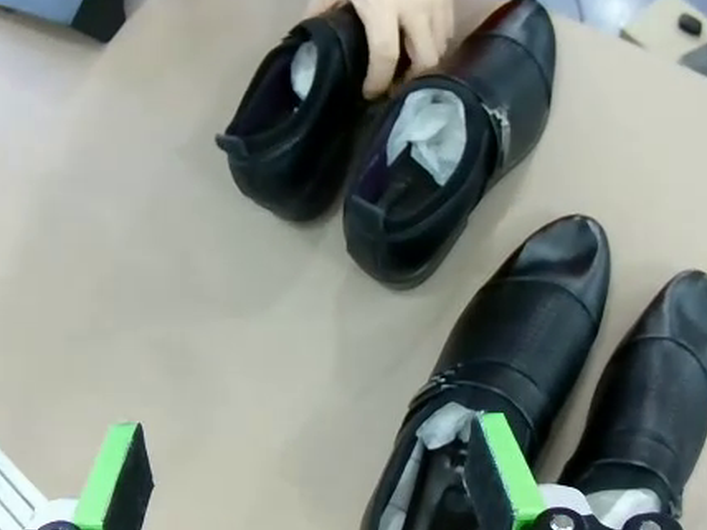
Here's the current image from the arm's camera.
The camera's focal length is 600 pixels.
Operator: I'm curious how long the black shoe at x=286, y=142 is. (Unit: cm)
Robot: about 14.6 centimeters
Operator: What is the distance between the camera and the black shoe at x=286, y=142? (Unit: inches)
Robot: about 15.3 inches
